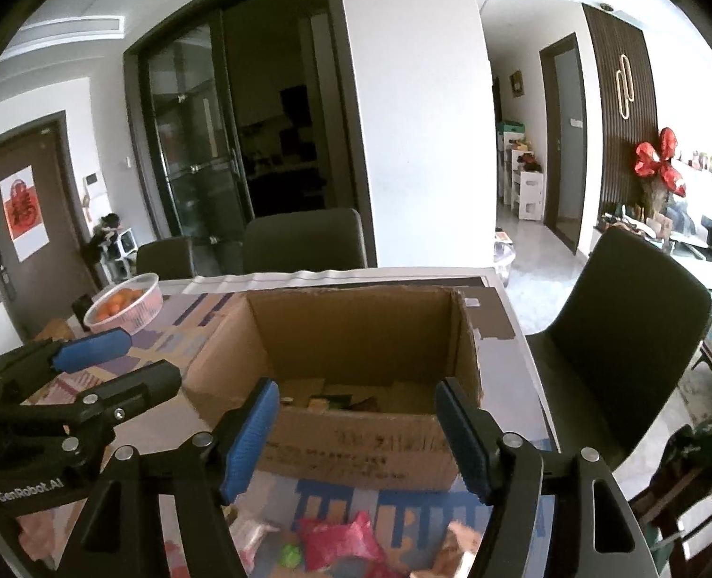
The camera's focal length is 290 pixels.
the spot at pixel (473, 435) camera range ... 3 inches
closer: the spot at pixel (566, 95) or the spot at pixel (547, 395) ... the spot at pixel (547, 395)
the spot at pixel (137, 367) z distance from camera ... 18 inches
the spot at pixel (269, 72) depth ... 49 inches
sensor-to-spot at pixel (356, 91) distance ... 42 inches
